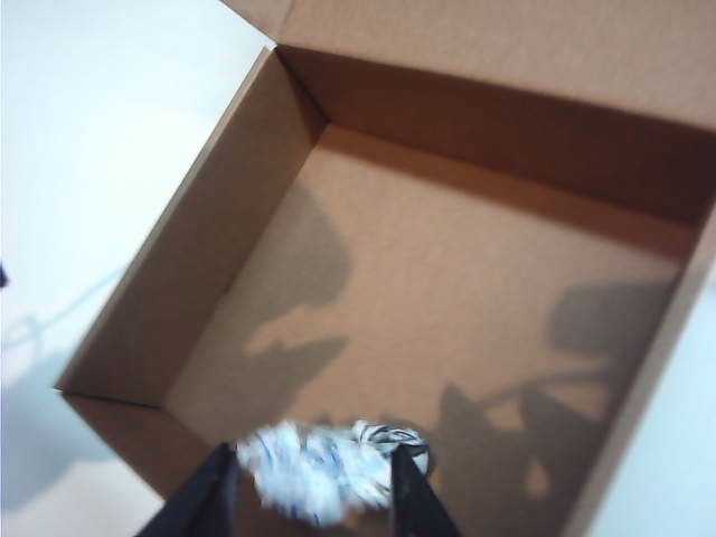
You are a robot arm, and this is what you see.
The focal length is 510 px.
[request] Quick one: fingertip distance to the blurred paper ball @ x=319, y=471?
[1] 0.11 metres
[2] 0.06 metres
[3] 0.01 metres
[4] 0.03 metres
[reply] 1
